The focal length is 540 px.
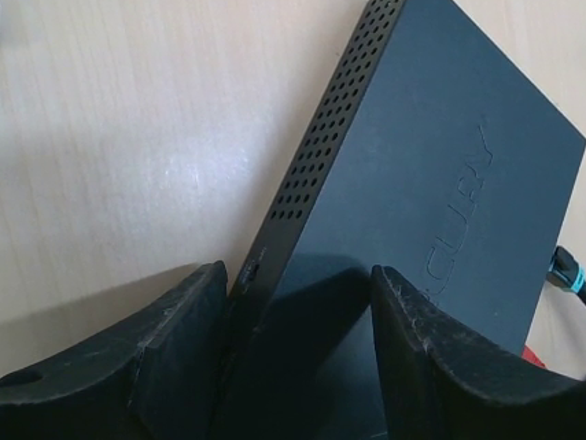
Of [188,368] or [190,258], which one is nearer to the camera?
[188,368]

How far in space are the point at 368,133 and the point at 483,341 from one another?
0.247ft

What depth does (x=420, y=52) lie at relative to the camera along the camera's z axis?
158 millimetres

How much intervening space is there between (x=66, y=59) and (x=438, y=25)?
4.18 inches

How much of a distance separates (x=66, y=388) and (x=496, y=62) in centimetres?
15.9

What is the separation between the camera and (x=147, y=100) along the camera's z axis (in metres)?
0.14

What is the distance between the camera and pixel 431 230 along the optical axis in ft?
0.52

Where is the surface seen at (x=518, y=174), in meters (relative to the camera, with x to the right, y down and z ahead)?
(0.076, -0.015, 0.176)

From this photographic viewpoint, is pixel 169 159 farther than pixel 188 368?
Yes

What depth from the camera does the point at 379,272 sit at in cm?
13.5

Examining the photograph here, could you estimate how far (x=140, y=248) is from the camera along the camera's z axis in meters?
0.14

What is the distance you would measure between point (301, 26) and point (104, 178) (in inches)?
3.03

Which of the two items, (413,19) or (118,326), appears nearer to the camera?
(118,326)

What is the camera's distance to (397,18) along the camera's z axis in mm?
156

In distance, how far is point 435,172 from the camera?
159mm

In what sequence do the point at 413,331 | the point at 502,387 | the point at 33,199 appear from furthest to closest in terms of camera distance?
the point at 33,199 > the point at 413,331 > the point at 502,387

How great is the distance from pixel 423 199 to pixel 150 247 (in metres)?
0.08

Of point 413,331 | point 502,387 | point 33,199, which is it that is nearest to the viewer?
point 502,387

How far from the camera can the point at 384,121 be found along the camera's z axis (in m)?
0.15

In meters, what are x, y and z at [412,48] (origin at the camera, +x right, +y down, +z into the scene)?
(0.035, -0.051, 0.157)

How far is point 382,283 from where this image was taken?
0.419 feet

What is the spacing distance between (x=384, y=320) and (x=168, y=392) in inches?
1.98

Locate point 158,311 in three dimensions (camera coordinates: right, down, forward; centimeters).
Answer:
(-2.7, 1.8, 10.8)
